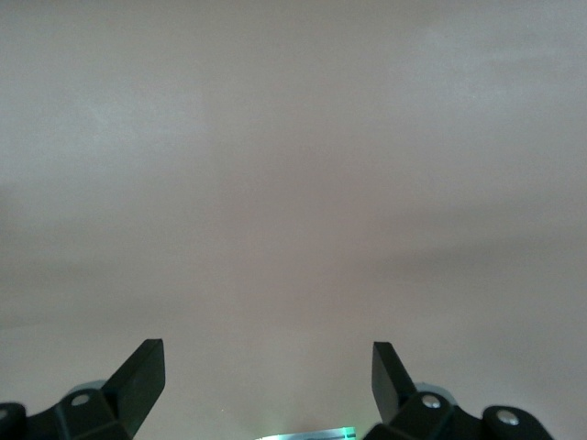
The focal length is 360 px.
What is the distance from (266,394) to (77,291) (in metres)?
0.383

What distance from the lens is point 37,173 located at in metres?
0.573

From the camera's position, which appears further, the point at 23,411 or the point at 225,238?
the point at 225,238

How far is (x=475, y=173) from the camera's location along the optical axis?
577mm

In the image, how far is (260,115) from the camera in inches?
21.96

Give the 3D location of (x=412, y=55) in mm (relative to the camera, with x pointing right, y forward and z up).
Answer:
(179, 542, 255)

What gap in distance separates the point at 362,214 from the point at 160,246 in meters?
0.344

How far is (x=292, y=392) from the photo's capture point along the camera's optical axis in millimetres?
651

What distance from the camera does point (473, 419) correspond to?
104 millimetres

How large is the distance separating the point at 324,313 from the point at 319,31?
18.06 inches

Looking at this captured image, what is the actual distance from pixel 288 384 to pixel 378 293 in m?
0.236

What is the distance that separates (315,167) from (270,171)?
0.074 m

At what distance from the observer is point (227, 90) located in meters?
0.550

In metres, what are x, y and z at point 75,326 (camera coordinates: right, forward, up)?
(-0.391, 0.624, -0.187)

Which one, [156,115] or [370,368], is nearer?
[156,115]

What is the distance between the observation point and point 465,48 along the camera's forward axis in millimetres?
540

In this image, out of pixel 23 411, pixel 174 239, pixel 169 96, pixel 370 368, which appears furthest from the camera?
pixel 370 368

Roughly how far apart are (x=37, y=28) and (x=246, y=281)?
0.505 m

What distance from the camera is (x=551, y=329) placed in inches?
24.80

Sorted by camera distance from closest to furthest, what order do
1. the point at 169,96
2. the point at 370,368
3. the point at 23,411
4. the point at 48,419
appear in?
the point at 48,419 < the point at 23,411 < the point at 169,96 < the point at 370,368

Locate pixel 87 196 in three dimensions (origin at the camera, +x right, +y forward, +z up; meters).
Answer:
(-0.343, 0.580, 0.041)

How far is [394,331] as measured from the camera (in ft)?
2.063

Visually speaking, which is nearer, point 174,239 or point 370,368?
point 174,239
